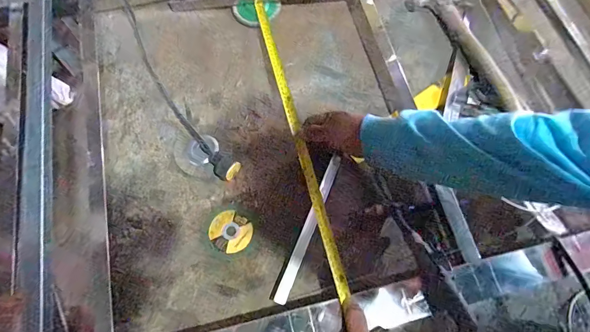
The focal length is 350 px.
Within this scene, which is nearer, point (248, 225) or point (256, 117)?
point (248, 225)

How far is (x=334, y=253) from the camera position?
1.634 ft

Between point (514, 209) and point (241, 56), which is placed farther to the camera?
point (241, 56)

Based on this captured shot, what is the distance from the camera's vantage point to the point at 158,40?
67.7cm

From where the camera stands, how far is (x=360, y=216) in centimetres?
56.8

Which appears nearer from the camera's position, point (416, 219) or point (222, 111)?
point (416, 219)

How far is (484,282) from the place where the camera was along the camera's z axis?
49.5 cm

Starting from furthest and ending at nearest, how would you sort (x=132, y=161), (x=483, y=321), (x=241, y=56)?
(x=241, y=56)
(x=132, y=161)
(x=483, y=321)

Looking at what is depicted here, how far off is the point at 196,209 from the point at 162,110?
0.20 metres

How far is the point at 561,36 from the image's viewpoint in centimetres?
65.6

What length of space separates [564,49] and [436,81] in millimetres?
247

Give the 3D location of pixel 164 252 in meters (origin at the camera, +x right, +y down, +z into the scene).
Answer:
(-0.202, 0.134, 0.544)

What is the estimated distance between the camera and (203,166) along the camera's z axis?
58.9 centimetres

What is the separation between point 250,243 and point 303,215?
9.4cm

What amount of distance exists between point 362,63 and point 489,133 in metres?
0.32

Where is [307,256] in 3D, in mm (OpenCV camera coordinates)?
(19, 139, 540)

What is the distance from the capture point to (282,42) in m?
0.68

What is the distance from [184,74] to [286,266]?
0.40 metres

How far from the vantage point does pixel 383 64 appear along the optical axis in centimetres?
67.5

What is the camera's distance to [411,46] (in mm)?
683

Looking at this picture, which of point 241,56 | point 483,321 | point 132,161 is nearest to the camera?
point 483,321

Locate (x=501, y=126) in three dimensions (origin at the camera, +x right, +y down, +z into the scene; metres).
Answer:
(0.242, -0.046, 0.411)

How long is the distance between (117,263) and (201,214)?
0.14 meters
